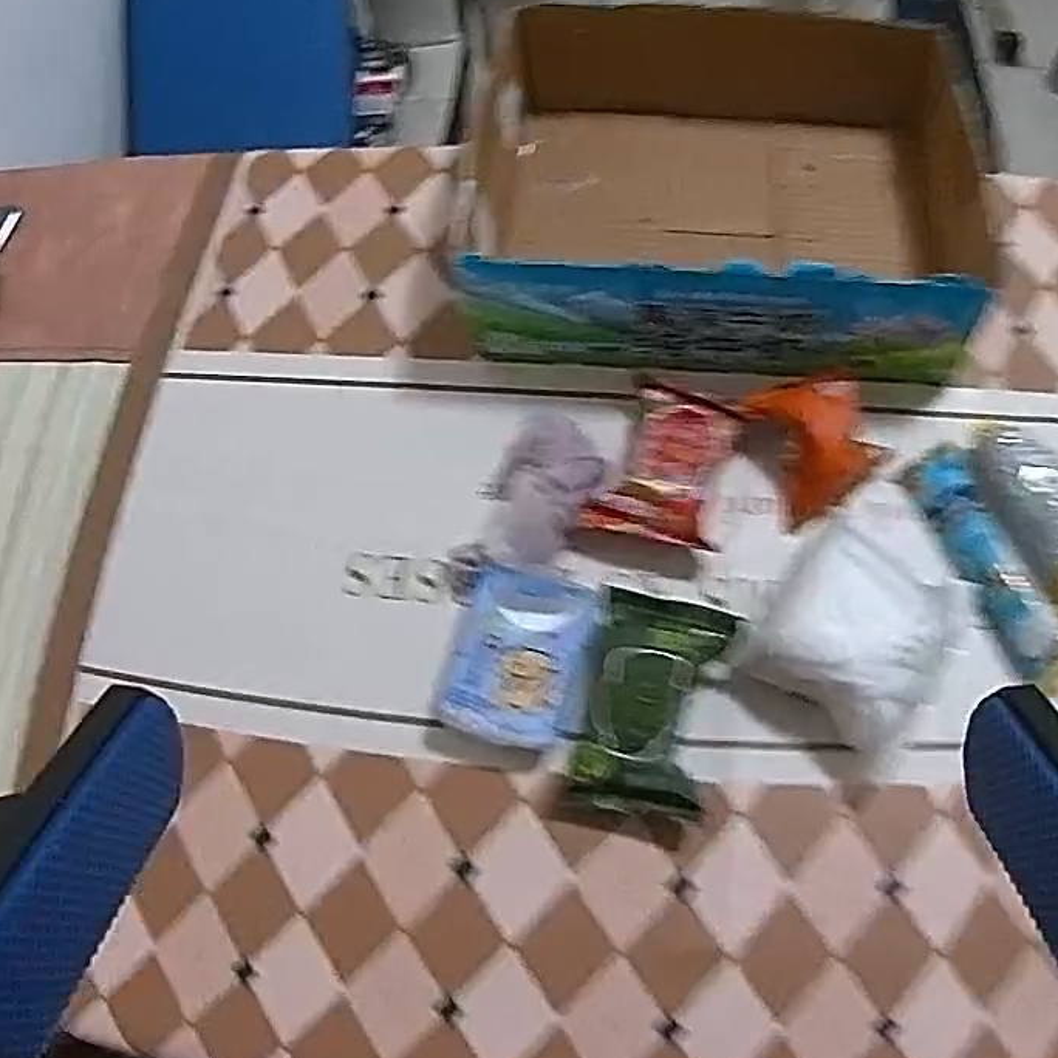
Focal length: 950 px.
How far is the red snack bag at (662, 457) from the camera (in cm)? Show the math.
Real size ≈ 9.6 cm
Edge pixels: (643, 537), (678, 390)
Size in pixels = √((678 - 643)² + (537 - 390)²) = 151 px
Depth = focal length × real size / size in pixels = 950 × 9.6 / 151 = 60.4 cm
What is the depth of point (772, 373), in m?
0.601
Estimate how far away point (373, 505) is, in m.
0.589
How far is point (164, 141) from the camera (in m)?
1.059
